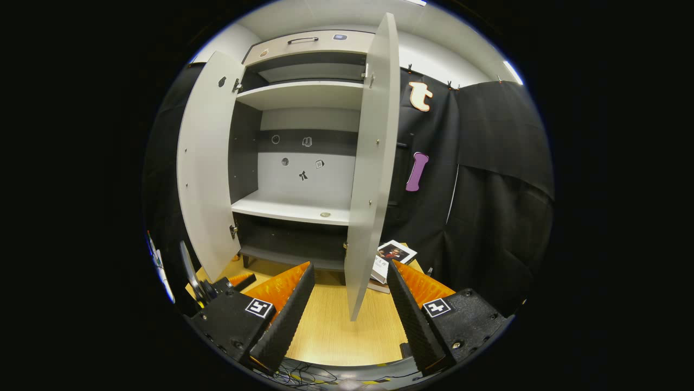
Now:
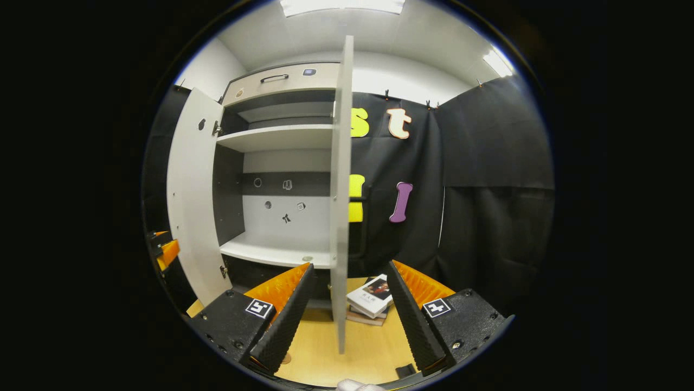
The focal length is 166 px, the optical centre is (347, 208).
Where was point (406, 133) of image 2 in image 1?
[427, 107]
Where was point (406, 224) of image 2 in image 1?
[419, 194]
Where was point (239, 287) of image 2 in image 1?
[248, 248]
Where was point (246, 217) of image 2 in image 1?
[261, 174]
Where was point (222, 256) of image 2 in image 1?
[233, 214]
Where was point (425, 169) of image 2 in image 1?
[442, 144]
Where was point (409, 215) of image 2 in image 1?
[422, 186]
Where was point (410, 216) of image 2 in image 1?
[423, 187]
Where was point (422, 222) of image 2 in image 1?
[434, 196]
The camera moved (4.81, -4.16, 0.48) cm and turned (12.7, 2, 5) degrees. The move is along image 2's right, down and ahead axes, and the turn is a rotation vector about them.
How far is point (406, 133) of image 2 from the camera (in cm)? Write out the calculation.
In image 1: (427, 107)
Lens distortion: too large to triangulate
Estimated depth ≈ 94.0 cm
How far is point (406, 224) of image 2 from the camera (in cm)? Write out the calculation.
In image 1: (419, 194)
Lens distortion: small
Without the rotation = (419, 194) rotated by (-12.7, -2, -5) degrees = (412, 225)
Disparity in x = 412 - 406 = 6 px, too small to triangulate
Estimated depth ≈ 106.3 cm
